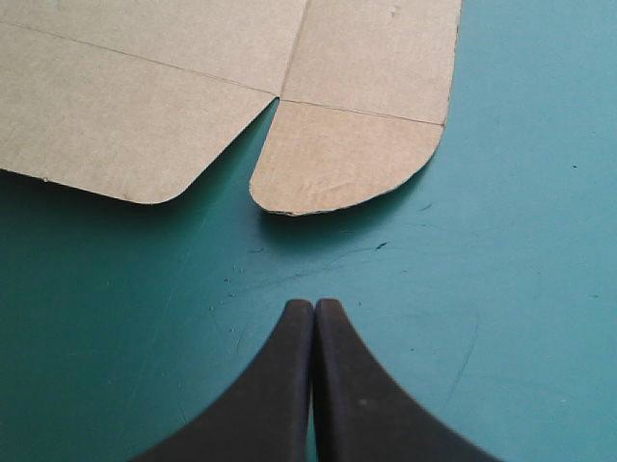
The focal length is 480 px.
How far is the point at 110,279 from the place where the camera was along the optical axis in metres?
0.238

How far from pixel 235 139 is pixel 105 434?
6.26 inches

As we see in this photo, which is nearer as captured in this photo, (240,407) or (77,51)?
(240,407)

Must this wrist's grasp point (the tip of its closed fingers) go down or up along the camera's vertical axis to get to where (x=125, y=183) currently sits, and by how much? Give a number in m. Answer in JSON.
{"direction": "up", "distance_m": 0.045}

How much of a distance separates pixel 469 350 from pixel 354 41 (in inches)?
7.68

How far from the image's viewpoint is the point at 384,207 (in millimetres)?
252

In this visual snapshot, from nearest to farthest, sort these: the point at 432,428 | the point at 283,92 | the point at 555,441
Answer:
the point at 432,428 → the point at 555,441 → the point at 283,92

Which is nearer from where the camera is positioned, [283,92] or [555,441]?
[555,441]

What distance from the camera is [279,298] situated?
232 millimetres

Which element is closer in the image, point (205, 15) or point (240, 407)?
point (240, 407)

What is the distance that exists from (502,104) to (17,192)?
0.276 meters

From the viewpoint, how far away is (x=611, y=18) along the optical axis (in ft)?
0.997

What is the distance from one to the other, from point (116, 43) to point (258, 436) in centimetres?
29.0

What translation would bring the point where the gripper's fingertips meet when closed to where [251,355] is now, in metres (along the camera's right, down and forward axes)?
(-0.027, 0.036, 0.098)

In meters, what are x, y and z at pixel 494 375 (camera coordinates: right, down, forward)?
(0.083, 0.075, 0.214)

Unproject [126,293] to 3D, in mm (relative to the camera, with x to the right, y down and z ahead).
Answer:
(-88, 41, 234)

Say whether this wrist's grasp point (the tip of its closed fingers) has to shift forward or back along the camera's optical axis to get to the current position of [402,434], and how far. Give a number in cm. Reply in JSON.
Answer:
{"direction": "back", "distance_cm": 5.7}

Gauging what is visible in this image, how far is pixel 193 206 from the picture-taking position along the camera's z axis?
25.5 cm

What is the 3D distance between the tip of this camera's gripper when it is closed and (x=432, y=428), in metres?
0.057

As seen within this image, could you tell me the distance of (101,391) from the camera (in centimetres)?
21.5

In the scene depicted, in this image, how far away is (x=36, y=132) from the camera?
0.260 meters

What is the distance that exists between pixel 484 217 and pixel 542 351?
0.227ft

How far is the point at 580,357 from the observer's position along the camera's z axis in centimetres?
21.7

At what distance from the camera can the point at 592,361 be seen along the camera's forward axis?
21.6 cm

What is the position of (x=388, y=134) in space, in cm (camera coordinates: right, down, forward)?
(4.6, -4.2, 27.0)

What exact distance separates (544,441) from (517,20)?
0.798 feet

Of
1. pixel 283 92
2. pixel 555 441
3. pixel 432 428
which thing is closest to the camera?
pixel 432 428
